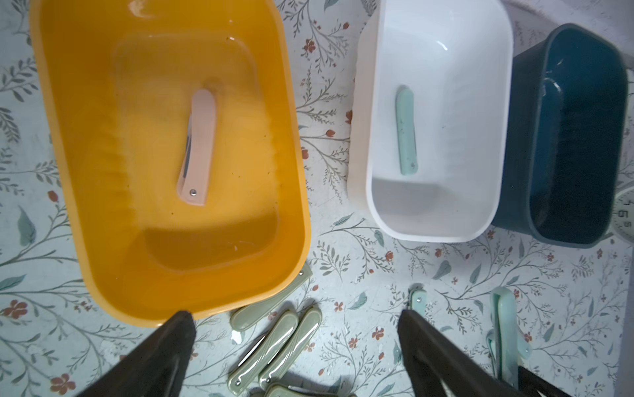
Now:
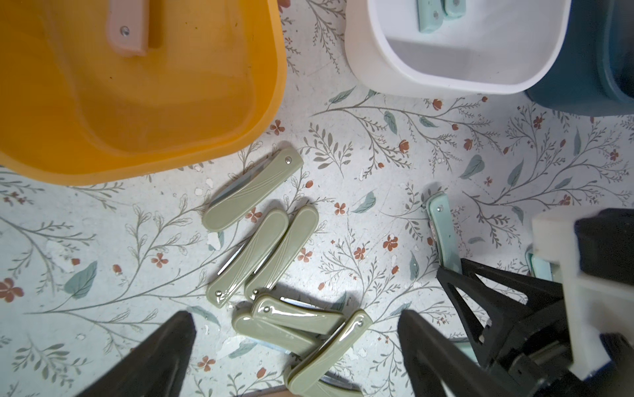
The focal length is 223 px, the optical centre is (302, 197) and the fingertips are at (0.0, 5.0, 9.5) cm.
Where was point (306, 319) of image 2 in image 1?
out of view
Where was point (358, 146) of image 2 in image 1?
[354, 257]
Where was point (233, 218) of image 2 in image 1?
[255, 321]
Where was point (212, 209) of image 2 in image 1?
[239, 313]
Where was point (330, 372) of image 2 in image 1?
out of view
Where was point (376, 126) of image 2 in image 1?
[368, 241]
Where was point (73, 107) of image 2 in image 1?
[142, 239]
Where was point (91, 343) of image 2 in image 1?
out of view
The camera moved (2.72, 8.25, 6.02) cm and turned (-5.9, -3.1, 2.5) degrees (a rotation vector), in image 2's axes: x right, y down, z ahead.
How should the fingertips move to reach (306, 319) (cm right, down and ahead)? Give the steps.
In image 1: out of view, so can't triangulate
Depth ≈ 21.6 cm
Right of the camera ≈ 0.5 cm
Down from the camera ≈ 11.1 cm
Offset = (right, down, depth) − fingertips = (0.5, 11.1, 21.6) − (0.0, 5.0, 9.5) = (0.5, 6.1, 12.1) cm
Between the fingers? no
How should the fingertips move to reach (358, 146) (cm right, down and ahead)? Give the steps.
In image 1: (354, 257)
Lens distortion: small, but non-square pixels can throw off triangulation
Depth ≈ 21.1 cm
Right of the camera ≈ 5.3 cm
Down from the camera ≈ -4.5 cm
Offset = (right, down, depth) − fingertips = (5.3, -4.5, 21.1) − (0.0, 5.0, 9.5) = (5.3, -9.5, 11.6) cm
Between the fingers? no
